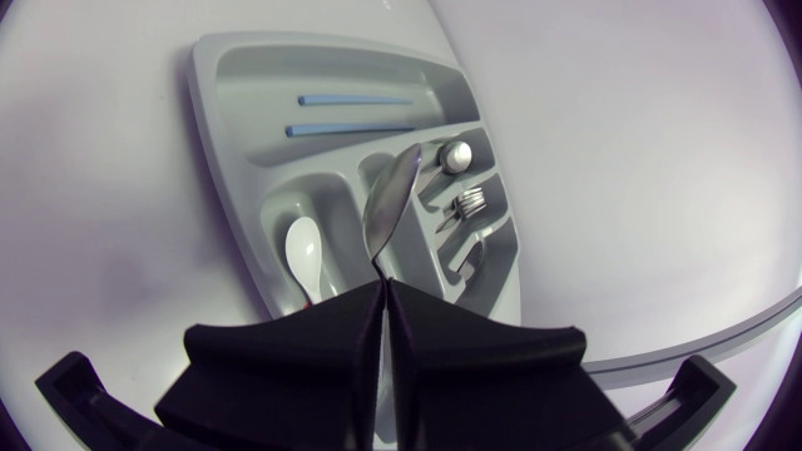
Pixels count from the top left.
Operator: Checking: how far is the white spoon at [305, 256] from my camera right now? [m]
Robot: Around 0.171 m.
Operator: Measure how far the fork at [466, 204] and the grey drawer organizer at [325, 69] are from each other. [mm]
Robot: My estimate is 248 mm.
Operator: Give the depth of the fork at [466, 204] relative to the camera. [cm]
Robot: Roughly 36.5 cm.
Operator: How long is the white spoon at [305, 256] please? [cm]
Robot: I make the white spoon at [305, 256] about 4.4 cm.
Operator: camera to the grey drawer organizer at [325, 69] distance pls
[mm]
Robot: The camera is 196 mm from the grey drawer organizer at [325, 69].
